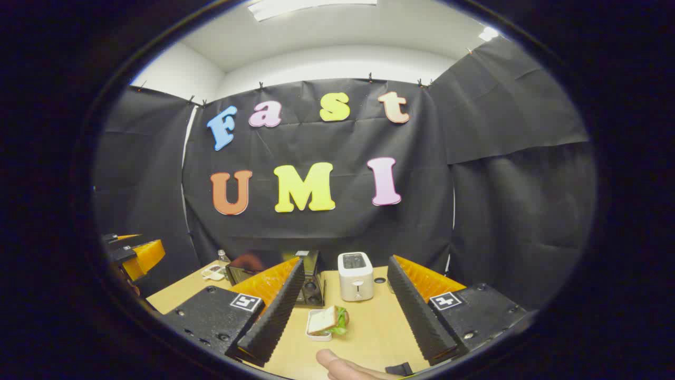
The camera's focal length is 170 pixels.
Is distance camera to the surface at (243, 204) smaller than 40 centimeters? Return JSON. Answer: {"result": false}
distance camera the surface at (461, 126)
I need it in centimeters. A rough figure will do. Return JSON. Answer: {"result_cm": 69}
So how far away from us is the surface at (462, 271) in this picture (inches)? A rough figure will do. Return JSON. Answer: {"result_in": 28}
